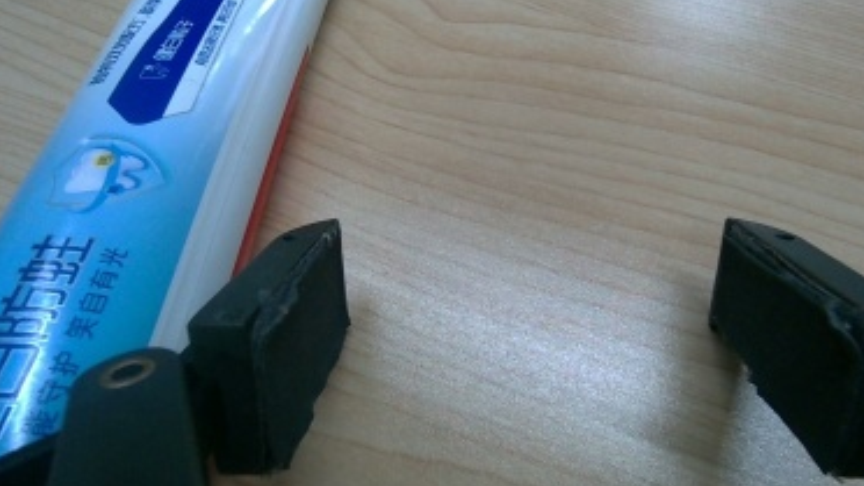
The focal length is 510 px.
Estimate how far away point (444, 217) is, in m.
0.12
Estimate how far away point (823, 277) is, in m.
0.07
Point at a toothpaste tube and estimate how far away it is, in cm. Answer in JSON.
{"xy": [117, 238], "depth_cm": 7.8}
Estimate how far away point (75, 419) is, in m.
0.05
